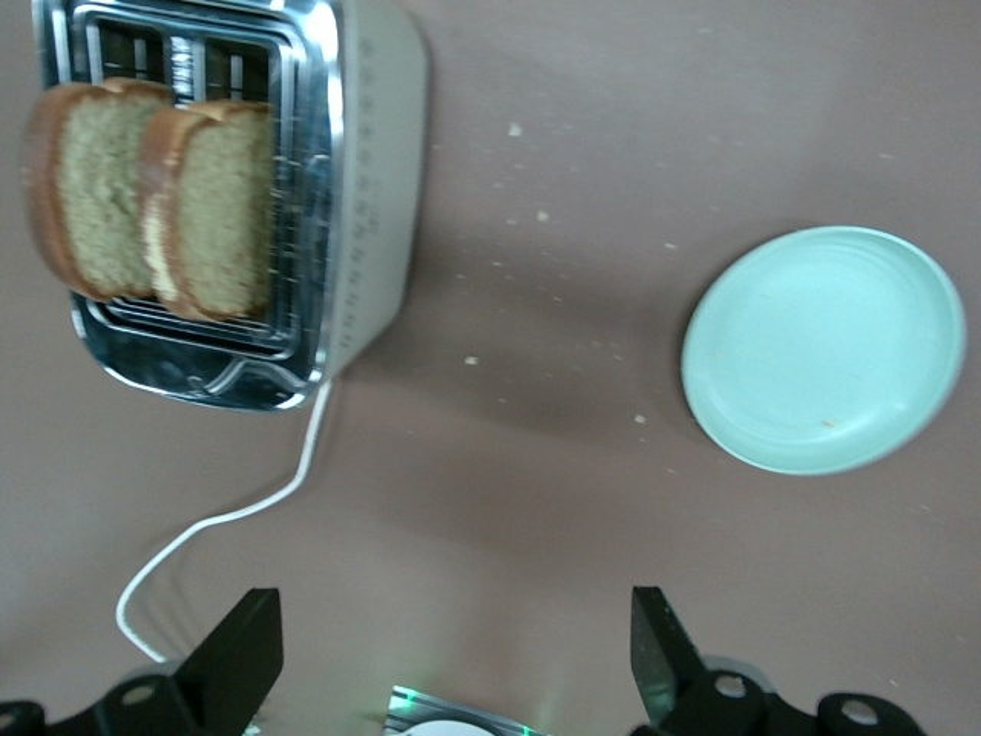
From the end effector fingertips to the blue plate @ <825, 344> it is 0.404 m.
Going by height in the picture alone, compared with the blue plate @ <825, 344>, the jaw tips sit lower.
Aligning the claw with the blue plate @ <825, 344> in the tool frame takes 0.265 m to the right and 0.060 m up.
